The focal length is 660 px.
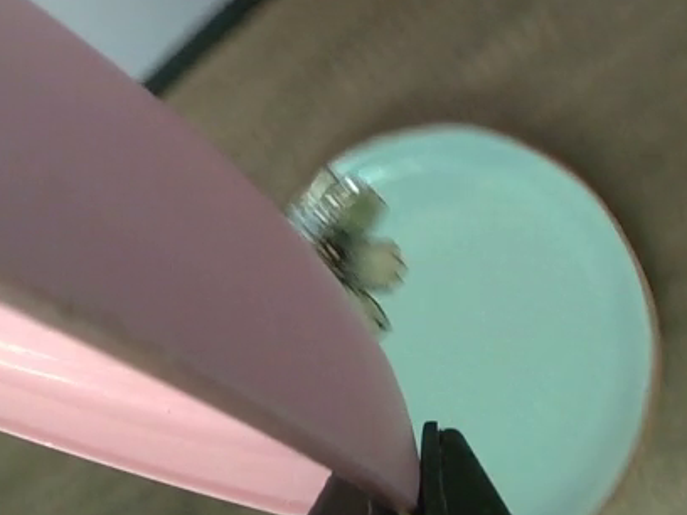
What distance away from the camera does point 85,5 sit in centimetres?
38.6

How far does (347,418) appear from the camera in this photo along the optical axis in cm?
7.4

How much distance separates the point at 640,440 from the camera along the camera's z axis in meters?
0.252

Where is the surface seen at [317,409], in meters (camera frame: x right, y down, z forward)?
(-0.003, 0.016, 0.070)

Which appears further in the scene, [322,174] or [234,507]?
[234,507]

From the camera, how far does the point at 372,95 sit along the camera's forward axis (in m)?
0.333

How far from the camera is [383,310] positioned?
31.6 centimetres

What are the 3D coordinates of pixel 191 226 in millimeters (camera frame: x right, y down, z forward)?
(-15, -3, 68)

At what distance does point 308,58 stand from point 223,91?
0.206 ft

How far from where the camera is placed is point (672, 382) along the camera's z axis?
25.6 cm

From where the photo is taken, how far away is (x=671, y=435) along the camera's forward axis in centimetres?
25.6

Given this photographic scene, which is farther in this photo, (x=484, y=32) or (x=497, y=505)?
(x=484, y=32)

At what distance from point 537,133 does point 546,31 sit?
0.152ft

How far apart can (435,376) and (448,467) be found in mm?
227

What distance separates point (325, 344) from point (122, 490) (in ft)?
1.327

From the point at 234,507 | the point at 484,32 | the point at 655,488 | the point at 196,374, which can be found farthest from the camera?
the point at 234,507

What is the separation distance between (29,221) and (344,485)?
43mm

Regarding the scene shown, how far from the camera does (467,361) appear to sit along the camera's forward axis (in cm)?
29.3

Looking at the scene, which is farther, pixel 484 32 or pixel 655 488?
pixel 484 32

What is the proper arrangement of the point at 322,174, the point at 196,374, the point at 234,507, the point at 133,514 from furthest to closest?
the point at 133,514
the point at 234,507
the point at 322,174
the point at 196,374

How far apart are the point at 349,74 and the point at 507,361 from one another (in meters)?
0.167

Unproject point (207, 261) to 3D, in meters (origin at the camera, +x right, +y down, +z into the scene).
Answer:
(-0.013, 0.000, 0.067)

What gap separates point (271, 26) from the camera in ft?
1.210
